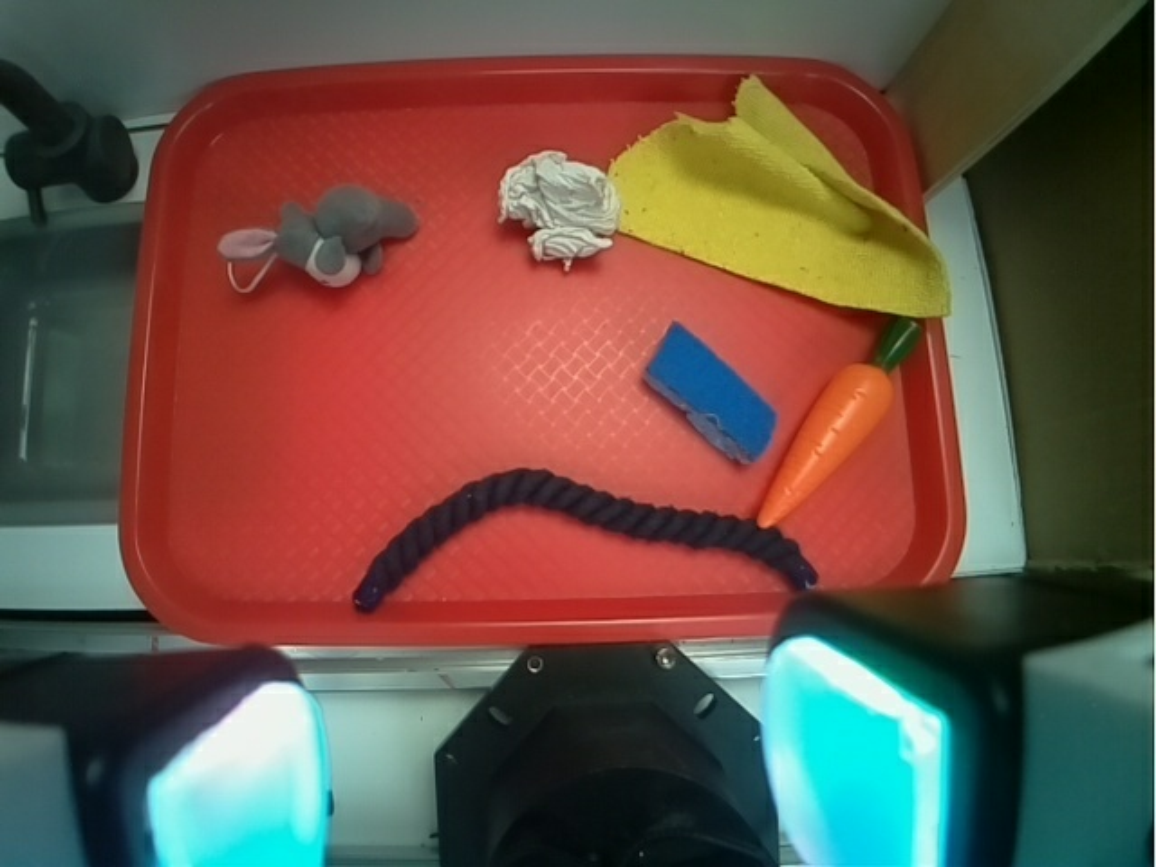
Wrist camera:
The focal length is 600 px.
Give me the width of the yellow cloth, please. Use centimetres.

Around 8.2cm, I'd say.

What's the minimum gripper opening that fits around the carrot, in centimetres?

Roughly 3.0cm.

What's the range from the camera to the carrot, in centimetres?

Depth: 28.1cm.

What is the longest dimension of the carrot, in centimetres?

Roughly 12.2cm at its longest.

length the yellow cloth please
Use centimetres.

About 15.4cm, I think.

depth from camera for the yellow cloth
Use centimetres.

Depth: 30.5cm.

